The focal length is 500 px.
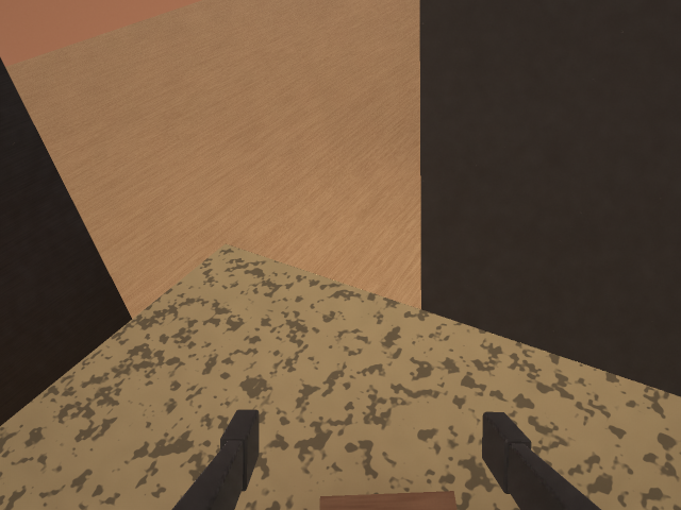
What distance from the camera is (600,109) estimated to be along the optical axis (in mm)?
462

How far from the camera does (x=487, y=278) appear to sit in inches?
25.55

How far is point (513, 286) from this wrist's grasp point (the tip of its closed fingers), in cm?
53.2

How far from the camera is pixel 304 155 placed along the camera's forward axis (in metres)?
2.147

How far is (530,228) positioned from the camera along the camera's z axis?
573 mm

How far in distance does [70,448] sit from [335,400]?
11.6cm

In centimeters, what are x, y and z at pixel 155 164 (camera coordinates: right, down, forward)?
(-82.4, -40.6, 223.1)

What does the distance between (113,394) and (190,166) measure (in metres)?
2.066

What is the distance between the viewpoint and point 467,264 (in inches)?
25.71

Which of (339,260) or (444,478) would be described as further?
(339,260)

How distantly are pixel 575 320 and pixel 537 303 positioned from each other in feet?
0.153

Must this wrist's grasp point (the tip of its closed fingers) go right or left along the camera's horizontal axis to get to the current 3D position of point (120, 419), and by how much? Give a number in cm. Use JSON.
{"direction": "left", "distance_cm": 10.8}

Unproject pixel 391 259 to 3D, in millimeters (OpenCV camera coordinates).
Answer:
(154, 15, 1527)

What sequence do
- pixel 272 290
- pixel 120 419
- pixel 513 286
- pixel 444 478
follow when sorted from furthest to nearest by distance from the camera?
pixel 513 286 → pixel 272 290 → pixel 120 419 → pixel 444 478

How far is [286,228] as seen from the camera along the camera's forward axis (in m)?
1.718

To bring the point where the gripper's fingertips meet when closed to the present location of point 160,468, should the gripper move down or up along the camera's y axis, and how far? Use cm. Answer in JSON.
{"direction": "down", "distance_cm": 3.5}

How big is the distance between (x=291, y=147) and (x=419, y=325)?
205.8cm

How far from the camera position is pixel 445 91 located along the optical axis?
53.3 centimetres

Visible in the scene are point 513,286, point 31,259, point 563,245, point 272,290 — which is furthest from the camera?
point 513,286

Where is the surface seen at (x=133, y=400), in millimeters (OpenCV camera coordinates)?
(-97, 68, 234)

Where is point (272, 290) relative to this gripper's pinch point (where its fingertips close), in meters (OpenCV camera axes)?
(-0.047, -0.032, 0.140)

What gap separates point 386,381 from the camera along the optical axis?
22.7 cm

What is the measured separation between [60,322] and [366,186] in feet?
4.932

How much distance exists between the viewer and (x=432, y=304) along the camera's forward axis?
2.404 ft

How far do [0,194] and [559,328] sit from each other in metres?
0.611

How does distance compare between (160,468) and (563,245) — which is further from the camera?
(563,245)

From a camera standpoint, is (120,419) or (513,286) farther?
(513,286)
